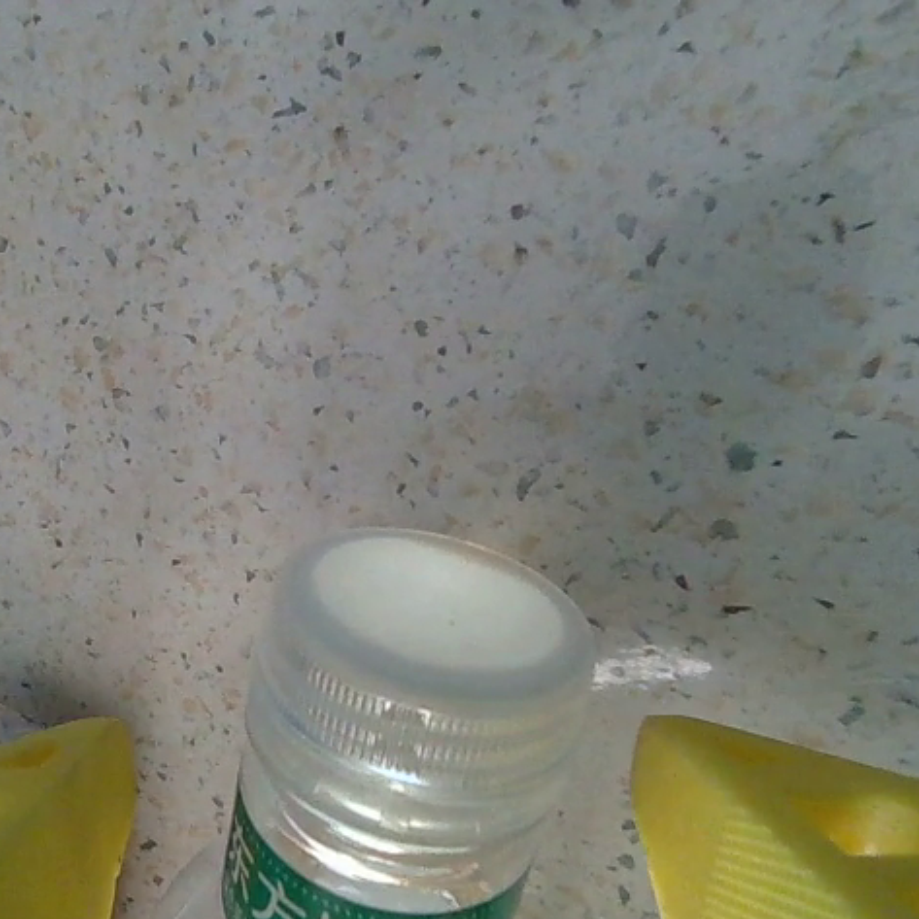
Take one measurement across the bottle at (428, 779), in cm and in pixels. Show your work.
Actual size ≈ 3.7 cm
Endpoints: (247, 713), (543, 822)
Size in pixels = sqrt((543 - 247)^2 + (822 - 713)^2) = 315 px
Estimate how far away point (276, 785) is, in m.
0.089
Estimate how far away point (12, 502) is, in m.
0.158
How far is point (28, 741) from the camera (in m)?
0.083
